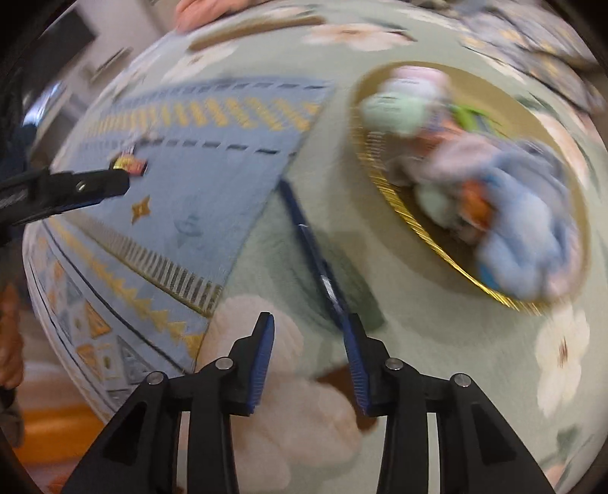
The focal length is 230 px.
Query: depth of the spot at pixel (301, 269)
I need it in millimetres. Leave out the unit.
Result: 192
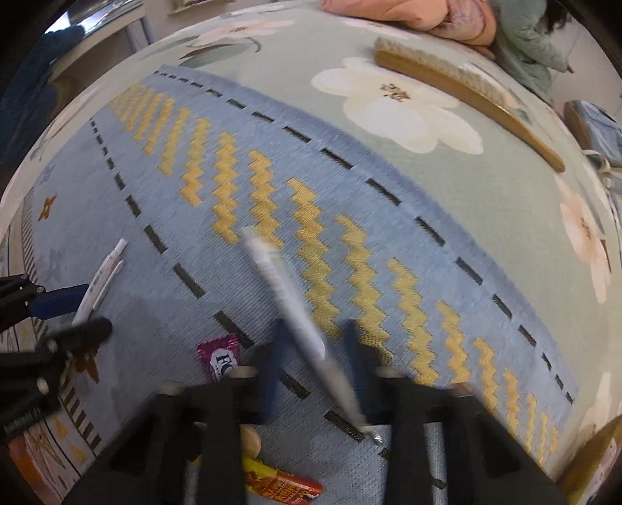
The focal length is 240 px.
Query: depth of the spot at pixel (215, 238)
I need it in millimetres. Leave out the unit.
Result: 135
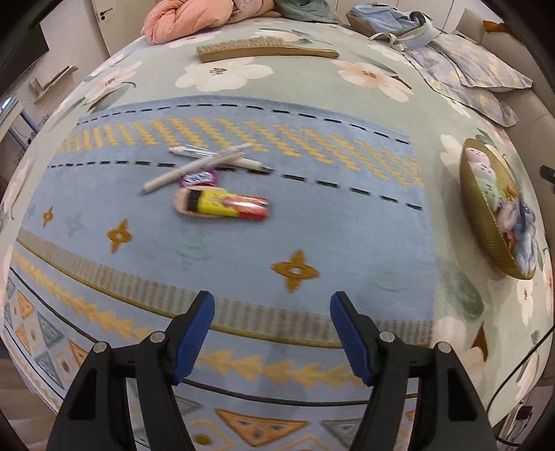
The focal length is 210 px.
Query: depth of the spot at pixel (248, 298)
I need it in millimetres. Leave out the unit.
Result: 187
